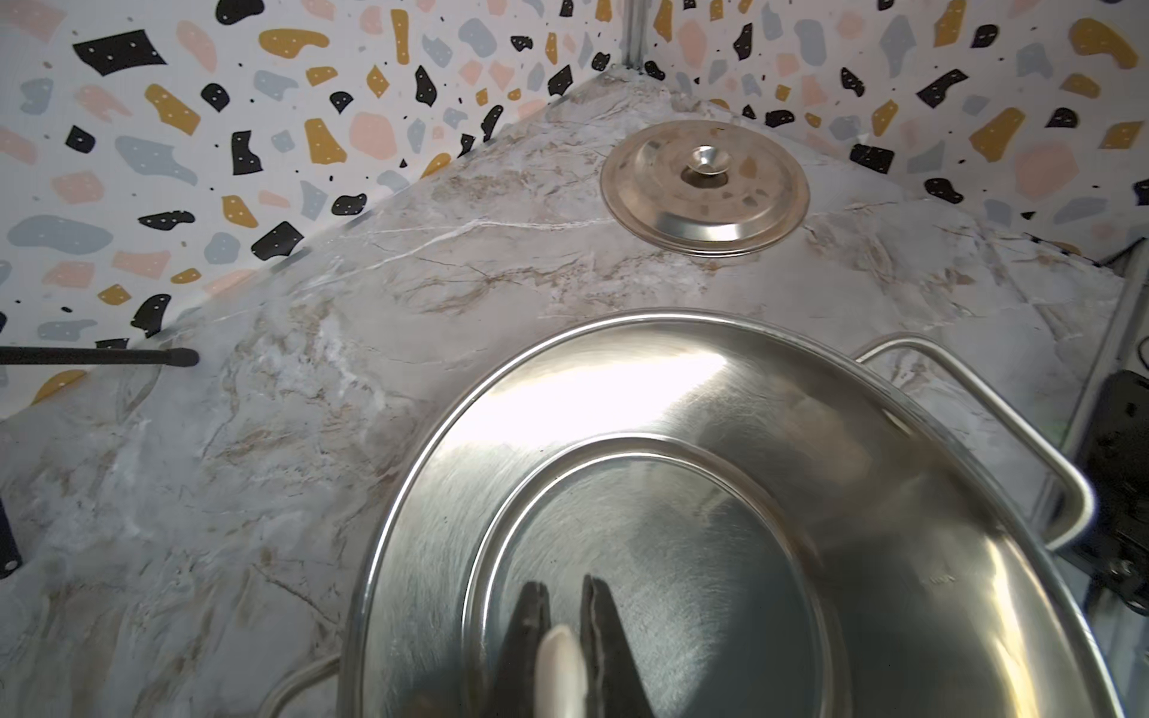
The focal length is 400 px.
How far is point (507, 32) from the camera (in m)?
0.56
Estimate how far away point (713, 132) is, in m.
0.56
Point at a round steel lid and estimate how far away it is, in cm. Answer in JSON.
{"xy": [704, 188], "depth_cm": 49.9}
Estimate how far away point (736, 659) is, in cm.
27.2
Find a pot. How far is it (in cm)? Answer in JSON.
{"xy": [684, 455], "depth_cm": 33.0}
